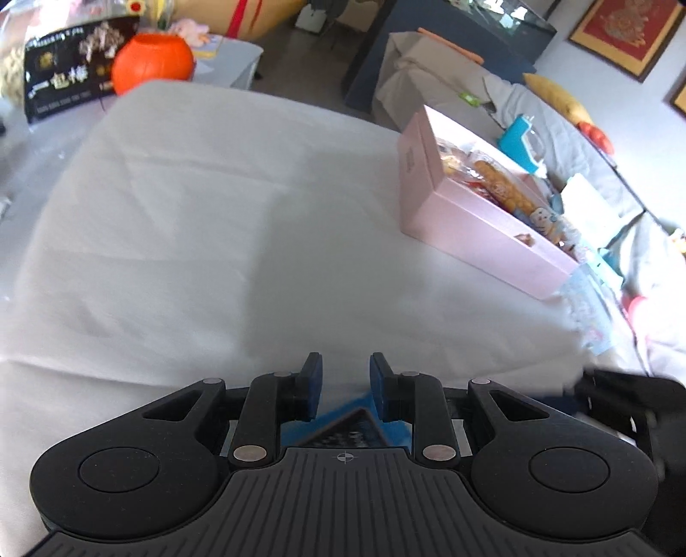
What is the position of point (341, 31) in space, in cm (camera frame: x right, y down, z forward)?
(-3.2, -265.3, 262.4)

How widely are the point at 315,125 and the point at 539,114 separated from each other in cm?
149.4

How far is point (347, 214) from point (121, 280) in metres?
0.183

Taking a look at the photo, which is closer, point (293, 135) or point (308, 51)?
point (293, 135)

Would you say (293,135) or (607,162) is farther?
(607,162)

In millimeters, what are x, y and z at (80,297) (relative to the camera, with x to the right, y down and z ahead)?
(-146, 8, 134)

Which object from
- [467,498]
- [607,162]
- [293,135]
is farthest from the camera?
[607,162]

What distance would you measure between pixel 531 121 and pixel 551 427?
1.186m

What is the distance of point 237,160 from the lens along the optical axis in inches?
9.91

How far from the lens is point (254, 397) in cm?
8.4

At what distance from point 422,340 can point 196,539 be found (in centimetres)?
20.2

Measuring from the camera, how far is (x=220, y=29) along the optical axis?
1178 millimetres

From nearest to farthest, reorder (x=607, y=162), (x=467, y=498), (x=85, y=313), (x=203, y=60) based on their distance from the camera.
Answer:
(x=467, y=498) → (x=85, y=313) → (x=203, y=60) → (x=607, y=162)

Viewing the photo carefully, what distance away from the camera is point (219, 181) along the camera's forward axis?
229mm

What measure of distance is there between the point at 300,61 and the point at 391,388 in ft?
8.790

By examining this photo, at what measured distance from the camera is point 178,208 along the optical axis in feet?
0.650

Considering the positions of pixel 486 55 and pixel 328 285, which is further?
pixel 486 55

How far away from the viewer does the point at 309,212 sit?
0.249 m

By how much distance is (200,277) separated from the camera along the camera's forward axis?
178 millimetres

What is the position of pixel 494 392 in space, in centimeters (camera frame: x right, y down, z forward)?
(4.5, 3.2, 8.4)

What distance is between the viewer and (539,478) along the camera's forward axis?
1.84 inches

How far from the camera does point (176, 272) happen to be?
0.172 meters

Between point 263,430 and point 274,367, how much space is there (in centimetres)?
9.8
